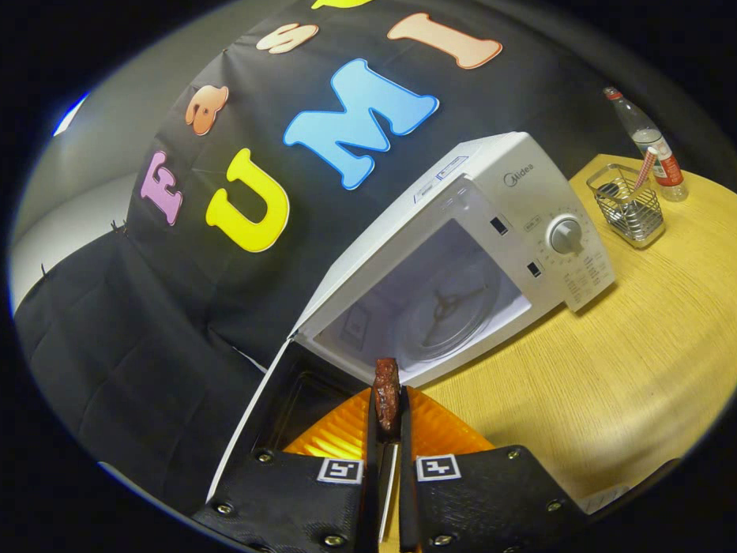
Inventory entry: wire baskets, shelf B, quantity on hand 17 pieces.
(1) Could you estimate how much farther the spot at pixel column 229, row 306 is from the camera than the spot at pixel column 462, row 126, in m?
Solution: Approximately 0.412 metres
(2) How far is the spot at pixel column 219, row 211 from me, looking through this camera, in m?
Solution: Approximately 0.736 metres
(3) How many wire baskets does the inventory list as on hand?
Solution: 17 pieces
(4) How far off is the point at column 350, row 435 from whoever took this picture, in m?
Solution: Approximately 0.084 metres
(5) Can you estimate how far the spot at pixel column 264, row 156 is from the point at column 350, row 435, in m?
Solution: Approximately 0.779 metres
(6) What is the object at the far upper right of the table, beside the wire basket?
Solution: It is a clear plastic bottle with a red cap and a red and white label.
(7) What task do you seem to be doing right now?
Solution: You seem to be moving a small reddish-brown item held in your gripper into or out of the open microwave.
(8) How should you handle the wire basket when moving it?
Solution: Grip it gently by the rim and keep it upright so that nothing inside falls out.
